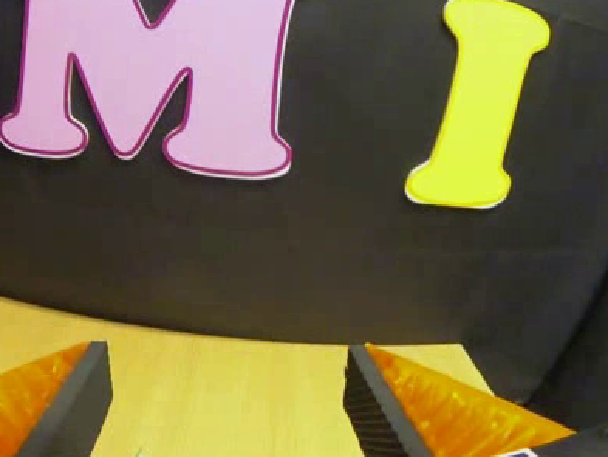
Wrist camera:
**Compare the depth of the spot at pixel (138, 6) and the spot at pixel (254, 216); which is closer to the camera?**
the spot at pixel (138, 6)

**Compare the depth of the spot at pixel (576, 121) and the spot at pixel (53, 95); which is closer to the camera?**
the spot at pixel (53, 95)

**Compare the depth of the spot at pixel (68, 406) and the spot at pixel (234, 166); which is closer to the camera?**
the spot at pixel (68, 406)

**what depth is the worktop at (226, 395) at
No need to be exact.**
61 centimetres

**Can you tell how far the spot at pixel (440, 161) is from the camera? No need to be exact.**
61 centimetres

